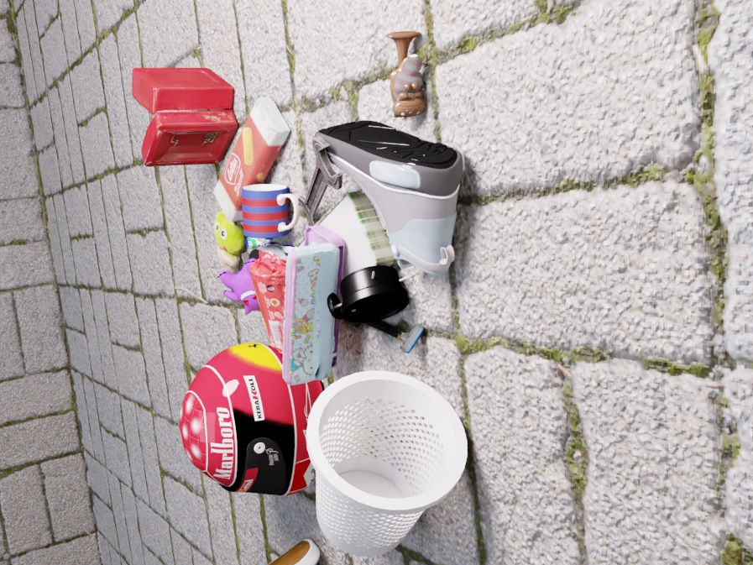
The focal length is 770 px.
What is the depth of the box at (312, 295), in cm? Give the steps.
Opposite edges: (317, 226), (307, 383)
Actual size ≈ 22.1 cm
Apparent size = √((317 − 307)² + (383 − 226)²) = 157 px
Depth = focal length × actual size ÷ apparent size = 770 × 22.1 ÷ 157 = 108.4 cm
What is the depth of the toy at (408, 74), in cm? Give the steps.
Opposite edges: (403, 31), (409, 116)
Actual size ≈ 10.2 cm
Apparent size = √((409 − 403)² + (116 − 31)²) = 85 px
Depth = focal length × actual size ÷ apparent size = 770 × 10.2 ÷ 85 = 92.4 cm
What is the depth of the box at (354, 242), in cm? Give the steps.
Opposite edges: (338, 203), (393, 265)
Actual size ≈ 11.9 cm
Apparent size = √((393 − 338)² + (265 − 203)²) = 83 px
Depth = focal length × actual size ÷ apparent size = 770 × 11.9 ÷ 83 = 110.4 cm
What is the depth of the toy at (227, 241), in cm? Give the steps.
Opposite edges: (222, 210), (234, 273)
Actual size ≈ 11.8 cm
Apparent size = √((234 − 222)² + (273 − 210)²) = 64 px
Depth = focal length × actual size ÷ apparent size = 770 × 11.8 ÷ 64 = 142.0 cm
